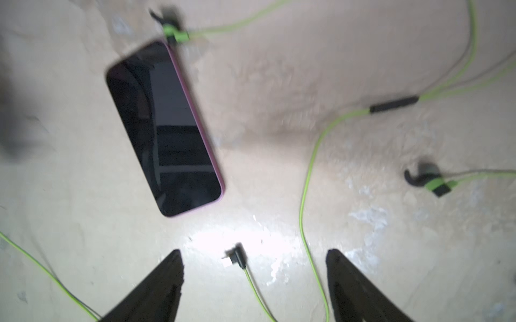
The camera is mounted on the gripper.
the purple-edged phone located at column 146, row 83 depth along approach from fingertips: 12 centimeters.
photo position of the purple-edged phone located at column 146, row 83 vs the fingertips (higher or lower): Higher.
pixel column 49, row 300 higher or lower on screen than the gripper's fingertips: Lower.
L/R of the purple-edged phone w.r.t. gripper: Left.
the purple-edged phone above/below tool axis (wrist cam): Up 7 centimeters.
